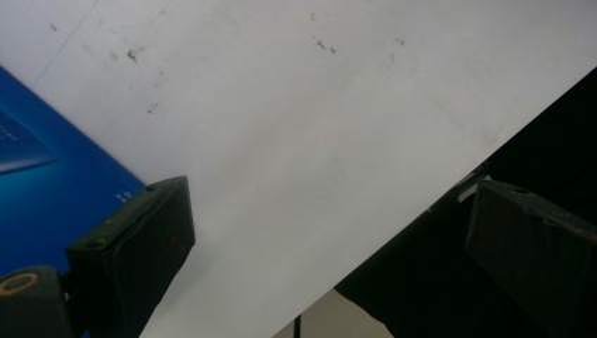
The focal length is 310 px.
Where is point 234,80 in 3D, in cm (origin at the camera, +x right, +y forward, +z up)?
(-4.7, 22.7, 6.6)

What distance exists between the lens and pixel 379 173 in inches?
10.02

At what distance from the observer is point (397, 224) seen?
0.878ft

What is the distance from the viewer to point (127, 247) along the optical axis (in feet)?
0.21

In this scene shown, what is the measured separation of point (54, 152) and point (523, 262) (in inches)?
9.80

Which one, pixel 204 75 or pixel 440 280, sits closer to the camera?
pixel 204 75

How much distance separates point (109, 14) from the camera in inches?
8.33

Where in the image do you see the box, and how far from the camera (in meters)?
(49, 190), 0.178 meters

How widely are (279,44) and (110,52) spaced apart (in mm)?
122

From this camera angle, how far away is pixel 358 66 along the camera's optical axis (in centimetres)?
23.0

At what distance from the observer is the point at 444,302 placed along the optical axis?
0.36 meters

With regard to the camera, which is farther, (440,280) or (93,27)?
(440,280)

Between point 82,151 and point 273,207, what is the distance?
0.15 m

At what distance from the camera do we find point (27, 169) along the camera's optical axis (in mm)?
175

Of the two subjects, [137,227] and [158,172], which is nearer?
[137,227]

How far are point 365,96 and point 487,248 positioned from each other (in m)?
0.17

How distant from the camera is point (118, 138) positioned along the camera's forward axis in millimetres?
234

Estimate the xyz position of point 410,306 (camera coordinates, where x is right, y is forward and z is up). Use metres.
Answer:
(0.136, 0.365, -0.165)
